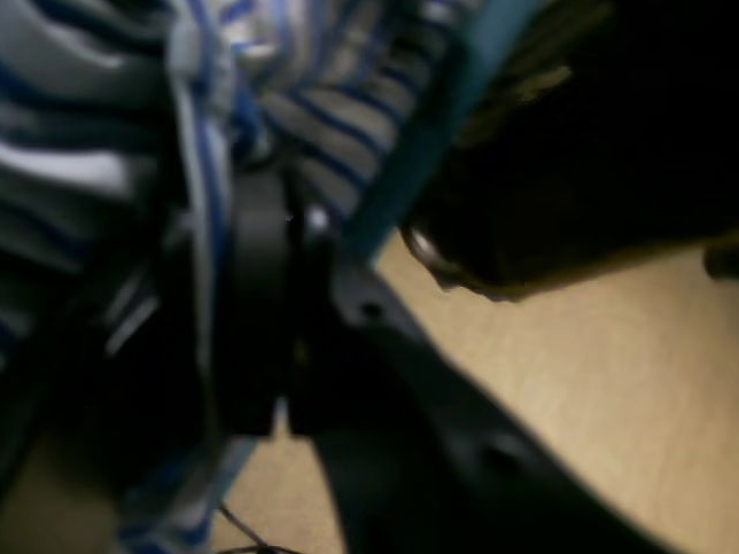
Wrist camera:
**Say the depth of the surface at (695, 342). Report lengths in feet. Roughly is fine. Leave out the unit.**
5

**Estimate the distance from the camera to the surface at (536, 411). Report lengths in feet. Roughly is fine. Leave out the unit.**
4

**depth check: the surface at (437, 17) beyond the surface at (496, 352)?**
No

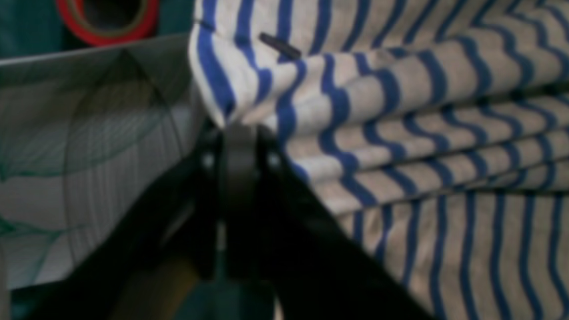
**depth check: the surface at (141, 152) beyond the T-shirt seen at (469, 106)?**
No

